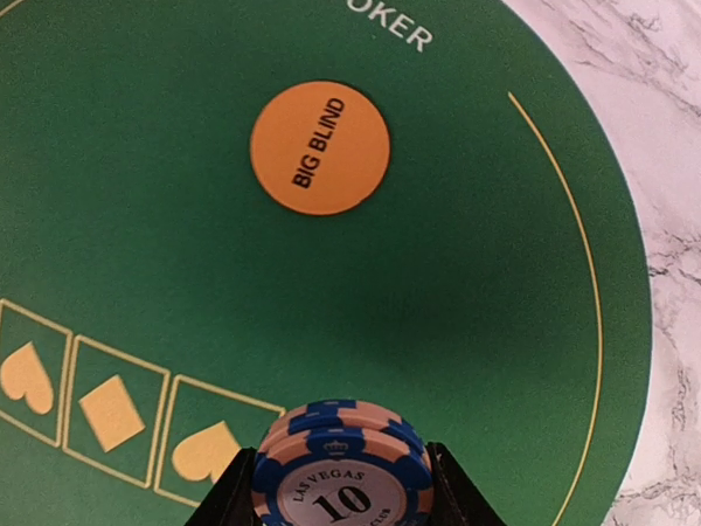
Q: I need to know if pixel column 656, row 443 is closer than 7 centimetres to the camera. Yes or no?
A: No
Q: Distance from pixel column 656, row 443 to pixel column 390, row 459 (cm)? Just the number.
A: 19.0
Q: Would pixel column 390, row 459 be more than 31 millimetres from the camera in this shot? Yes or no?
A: Yes
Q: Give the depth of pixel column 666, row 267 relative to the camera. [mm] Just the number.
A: 159
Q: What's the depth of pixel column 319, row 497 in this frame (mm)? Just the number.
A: 75
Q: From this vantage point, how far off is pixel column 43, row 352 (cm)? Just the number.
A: 13.0
